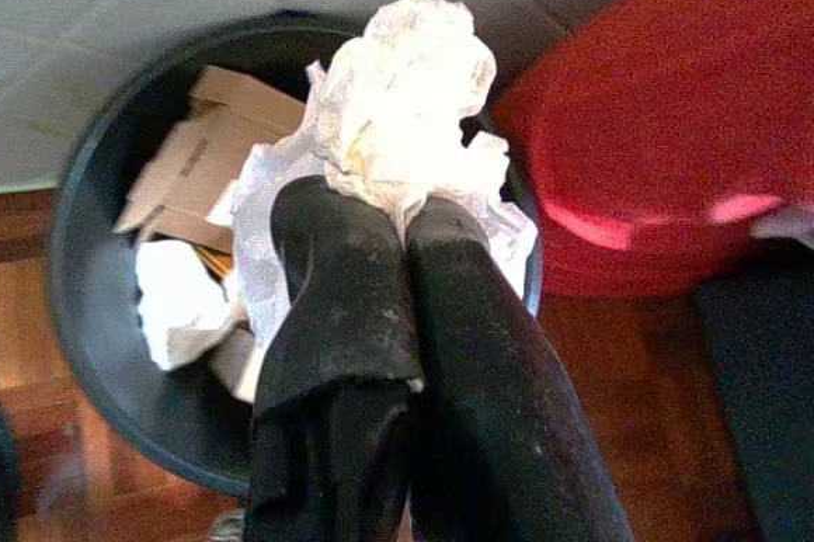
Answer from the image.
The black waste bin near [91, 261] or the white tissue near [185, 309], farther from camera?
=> The more distant is the white tissue.
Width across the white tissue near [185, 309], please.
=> Approximately 6.6 cm.
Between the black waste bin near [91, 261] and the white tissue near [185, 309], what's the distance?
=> Best guess: 9.5 cm.
